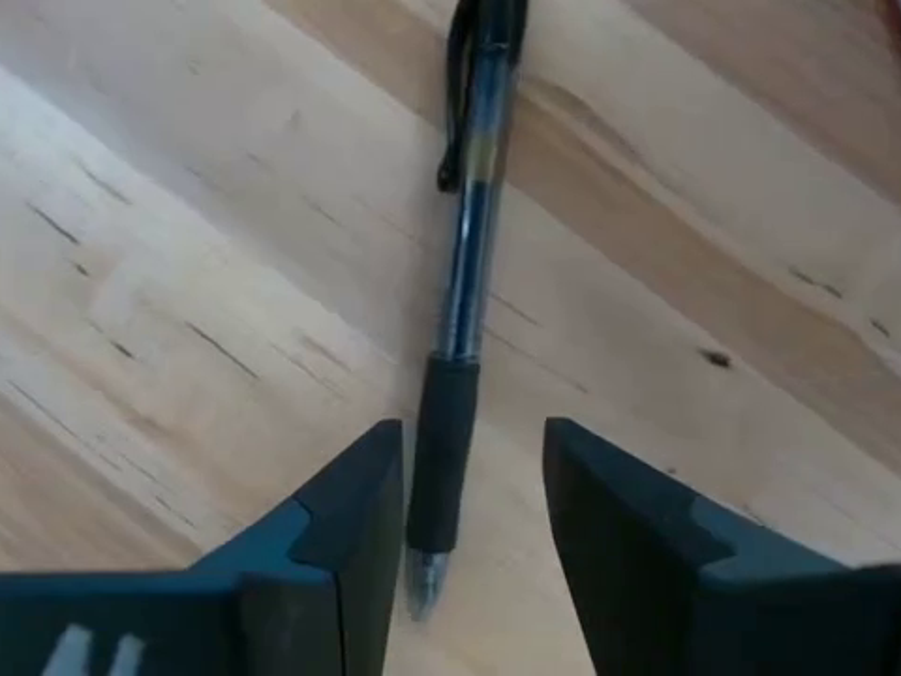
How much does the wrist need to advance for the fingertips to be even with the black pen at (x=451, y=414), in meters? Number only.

0.016

